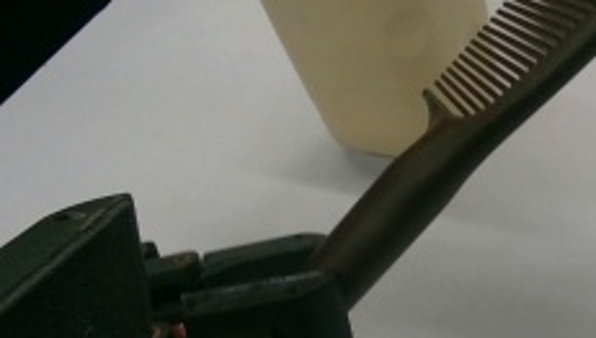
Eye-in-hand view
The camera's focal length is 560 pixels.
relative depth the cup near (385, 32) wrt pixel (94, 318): 0.16 meters
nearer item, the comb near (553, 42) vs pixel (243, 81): the comb near (553, 42)
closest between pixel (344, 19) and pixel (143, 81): pixel (344, 19)
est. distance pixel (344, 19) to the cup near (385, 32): 0.02 meters
